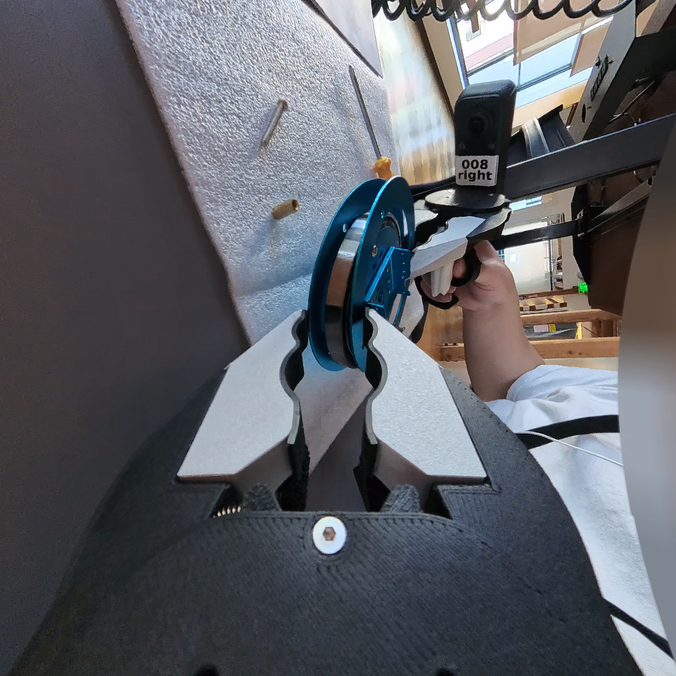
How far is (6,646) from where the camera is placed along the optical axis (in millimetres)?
71

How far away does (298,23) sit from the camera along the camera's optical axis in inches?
7.47

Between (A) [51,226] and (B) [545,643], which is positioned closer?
(B) [545,643]

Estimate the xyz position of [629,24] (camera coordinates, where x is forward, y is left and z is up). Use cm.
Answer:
(54.2, -55.8, 60.0)

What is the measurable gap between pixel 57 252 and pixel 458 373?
13.276 ft

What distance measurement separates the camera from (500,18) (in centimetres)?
383.3

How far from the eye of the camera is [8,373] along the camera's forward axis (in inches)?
2.92

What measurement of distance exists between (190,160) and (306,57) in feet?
0.485

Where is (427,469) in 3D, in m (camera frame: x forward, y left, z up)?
(0.064, -0.020, -0.030)

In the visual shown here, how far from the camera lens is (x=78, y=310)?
0.087 m

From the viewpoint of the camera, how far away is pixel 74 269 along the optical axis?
0.284ft

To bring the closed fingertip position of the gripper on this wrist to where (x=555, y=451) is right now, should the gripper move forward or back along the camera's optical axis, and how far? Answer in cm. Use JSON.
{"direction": "forward", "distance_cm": 11.7}

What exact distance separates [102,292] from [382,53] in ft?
11.162

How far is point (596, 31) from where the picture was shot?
13.493ft

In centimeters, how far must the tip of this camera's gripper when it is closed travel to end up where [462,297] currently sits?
22.7

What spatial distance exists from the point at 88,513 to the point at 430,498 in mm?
100

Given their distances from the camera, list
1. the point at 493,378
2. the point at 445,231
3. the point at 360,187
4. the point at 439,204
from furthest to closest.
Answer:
1. the point at 493,378
2. the point at 439,204
3. the point at 445,231
4. the point at 360,187

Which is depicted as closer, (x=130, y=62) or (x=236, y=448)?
(x=236, y=448)

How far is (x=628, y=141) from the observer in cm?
49.6

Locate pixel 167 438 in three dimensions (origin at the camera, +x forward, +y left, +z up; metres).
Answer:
(0.072, 0.043, -0.026)

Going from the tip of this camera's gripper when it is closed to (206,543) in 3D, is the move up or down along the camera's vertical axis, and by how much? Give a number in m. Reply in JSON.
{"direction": "down", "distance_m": 0.050}

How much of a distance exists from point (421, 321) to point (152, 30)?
37.9 centimetres

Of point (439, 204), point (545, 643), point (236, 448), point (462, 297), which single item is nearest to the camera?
point (545, 643)

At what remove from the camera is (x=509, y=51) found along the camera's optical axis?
433.8 cm

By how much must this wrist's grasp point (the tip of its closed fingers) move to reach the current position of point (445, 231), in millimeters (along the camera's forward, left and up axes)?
(78, -88, 73)

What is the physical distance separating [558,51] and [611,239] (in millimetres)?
5881
